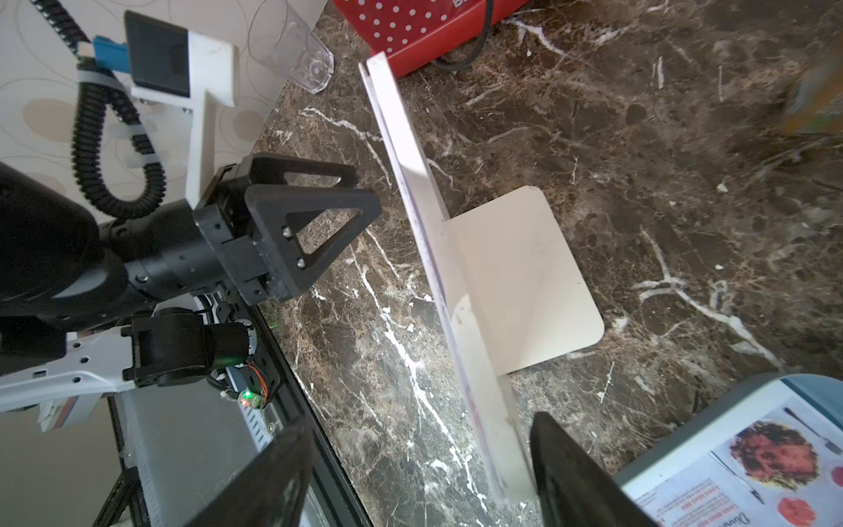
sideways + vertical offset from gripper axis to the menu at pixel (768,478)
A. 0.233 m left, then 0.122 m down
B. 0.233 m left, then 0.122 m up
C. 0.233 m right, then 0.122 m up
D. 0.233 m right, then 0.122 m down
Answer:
D
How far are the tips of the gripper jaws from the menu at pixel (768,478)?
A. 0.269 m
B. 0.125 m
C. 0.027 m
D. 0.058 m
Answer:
A
